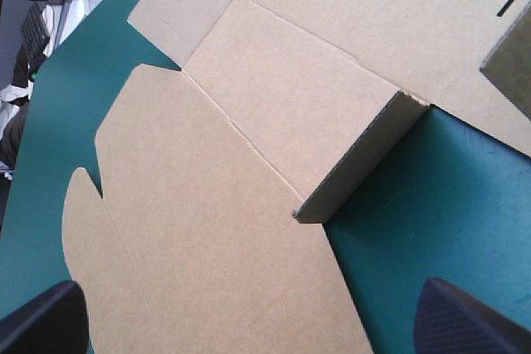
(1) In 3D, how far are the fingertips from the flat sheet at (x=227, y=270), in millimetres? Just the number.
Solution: 235
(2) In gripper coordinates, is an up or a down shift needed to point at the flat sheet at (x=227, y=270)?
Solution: down
